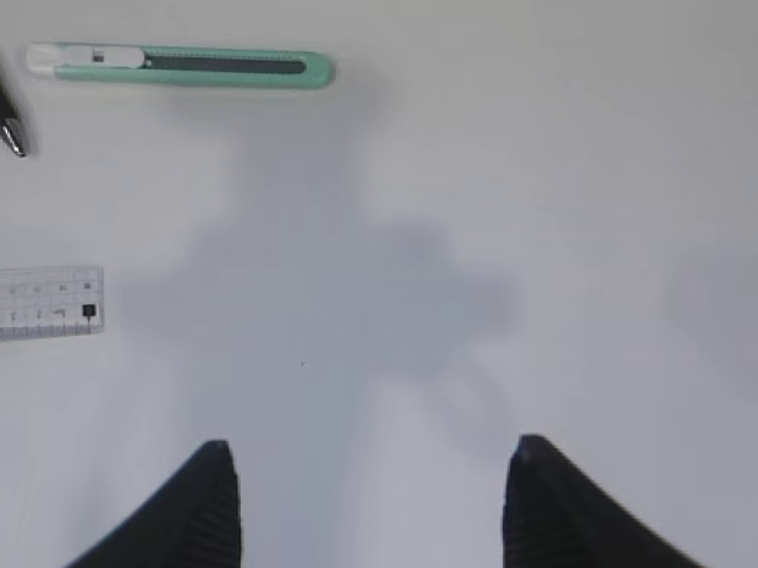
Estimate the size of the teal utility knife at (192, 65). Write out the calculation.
Actual size ≈ 13.3 cm
Endpoints: (26, 60), (333, 71)
Size in pixels = sqrt((333 - 26)^2 + (71 - 60)^2) = 307 px
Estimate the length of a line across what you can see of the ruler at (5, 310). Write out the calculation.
Actual size ≈ 3.0 cm
Endpoints: (4, 270), (7, 340)
Size in pixels = sqrt((7 - 4)^2 + (340 - 270)^2) = 70 px
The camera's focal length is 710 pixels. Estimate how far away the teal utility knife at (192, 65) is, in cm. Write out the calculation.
Distance = focal length * actual size / size in pixels = 710 * 13.3 / 307 = 30.8 cm
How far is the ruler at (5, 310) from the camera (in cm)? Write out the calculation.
Distance = focal length * actual size / size in pixels = 710 * 3.0 / 70 = 30.4 cm
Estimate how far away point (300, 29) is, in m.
0.315
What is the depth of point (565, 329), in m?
0.297
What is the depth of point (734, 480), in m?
0.288
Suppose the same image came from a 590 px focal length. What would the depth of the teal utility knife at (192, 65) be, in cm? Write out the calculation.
Distance = focal length * actual size / size in pixels = 590 * 13.3 / 307 = 25.6 cm
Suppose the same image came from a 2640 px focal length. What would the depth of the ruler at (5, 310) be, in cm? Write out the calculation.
Distance = focal length * actual size / size in pixels = 2640 * 3.0 / 70 = 113.1 cm
